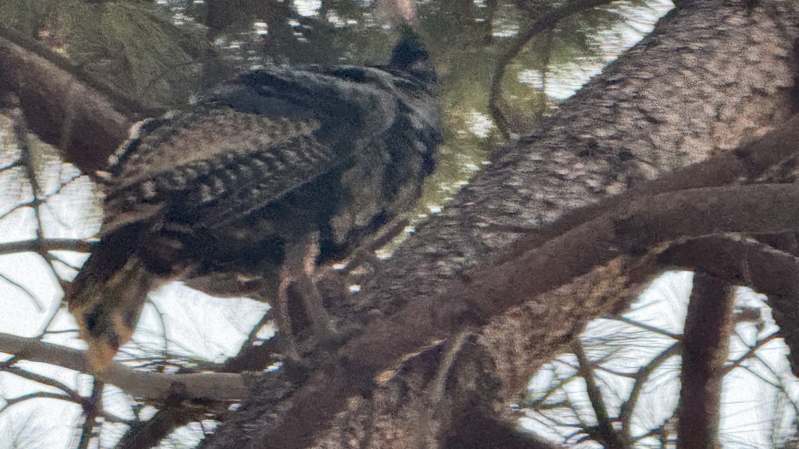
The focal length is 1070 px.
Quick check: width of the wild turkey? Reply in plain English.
I'd put it at 0.41 meters.
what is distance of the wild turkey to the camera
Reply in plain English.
Maybe 1.69 meters.
